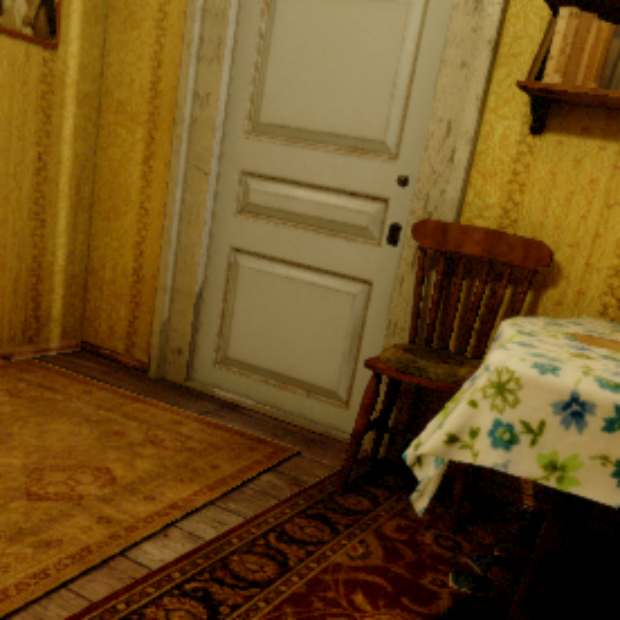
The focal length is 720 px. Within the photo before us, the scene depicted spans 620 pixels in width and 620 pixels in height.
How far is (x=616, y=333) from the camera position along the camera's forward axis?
2.35m

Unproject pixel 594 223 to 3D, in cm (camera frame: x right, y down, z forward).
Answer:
(111, -32, 284)

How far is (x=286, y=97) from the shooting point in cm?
355

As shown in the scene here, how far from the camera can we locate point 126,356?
409 cm

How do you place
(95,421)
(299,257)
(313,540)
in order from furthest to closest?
(299,257), (95,421), (313,540)

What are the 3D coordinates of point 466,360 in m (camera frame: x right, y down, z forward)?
(0.62, 0.21, 2.84)

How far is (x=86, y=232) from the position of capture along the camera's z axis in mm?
4136

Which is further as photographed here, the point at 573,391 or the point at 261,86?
the point at 261,86

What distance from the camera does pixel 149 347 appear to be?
158 inches

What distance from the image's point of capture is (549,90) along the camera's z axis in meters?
2.68

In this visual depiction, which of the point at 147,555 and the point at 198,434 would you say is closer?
the point at 147,555

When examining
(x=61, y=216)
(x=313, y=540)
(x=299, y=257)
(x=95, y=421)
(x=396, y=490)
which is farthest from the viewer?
(x=61, y=216)

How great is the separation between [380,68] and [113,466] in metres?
2.03

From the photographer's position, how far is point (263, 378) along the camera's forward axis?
3.73m

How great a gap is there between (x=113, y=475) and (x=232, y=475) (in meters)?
0.46

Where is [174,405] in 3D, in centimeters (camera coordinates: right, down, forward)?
(-67, 49, 357)

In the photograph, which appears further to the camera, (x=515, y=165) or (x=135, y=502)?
(x=515, y=165)

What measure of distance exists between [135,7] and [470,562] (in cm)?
313

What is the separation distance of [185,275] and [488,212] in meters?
1.62

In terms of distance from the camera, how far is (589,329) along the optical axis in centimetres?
234

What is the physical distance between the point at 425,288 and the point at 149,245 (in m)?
1.60

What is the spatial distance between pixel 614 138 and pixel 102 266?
8.83ft

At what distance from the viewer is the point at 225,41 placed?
3632mm
